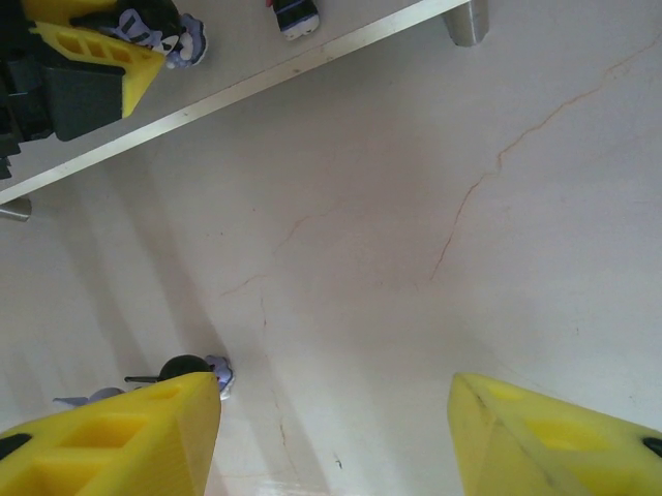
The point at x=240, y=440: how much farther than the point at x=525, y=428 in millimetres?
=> 221 mm
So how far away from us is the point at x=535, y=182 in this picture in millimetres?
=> 236 mm
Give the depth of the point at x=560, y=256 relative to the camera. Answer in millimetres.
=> 225 mm
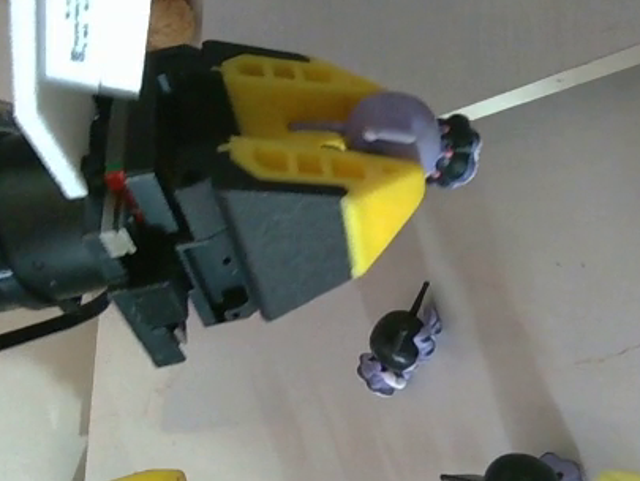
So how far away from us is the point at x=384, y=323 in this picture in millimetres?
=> 351 mm
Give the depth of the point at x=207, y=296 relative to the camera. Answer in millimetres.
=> 205 mm
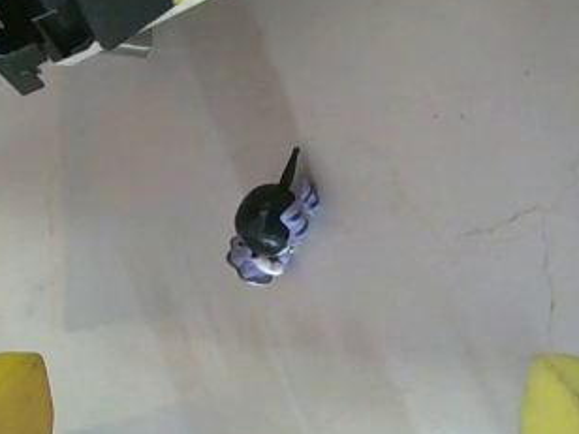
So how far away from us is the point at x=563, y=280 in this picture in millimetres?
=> 273 mm
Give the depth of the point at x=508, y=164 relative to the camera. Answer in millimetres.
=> 285 mm
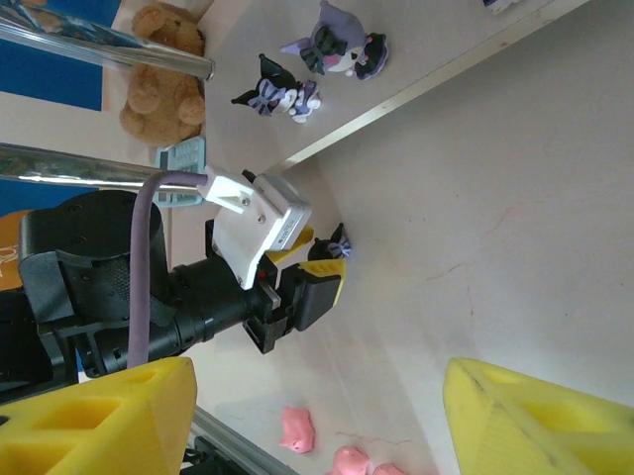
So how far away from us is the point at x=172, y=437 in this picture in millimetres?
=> 82 mm
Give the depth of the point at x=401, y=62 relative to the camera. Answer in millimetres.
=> 252 mm
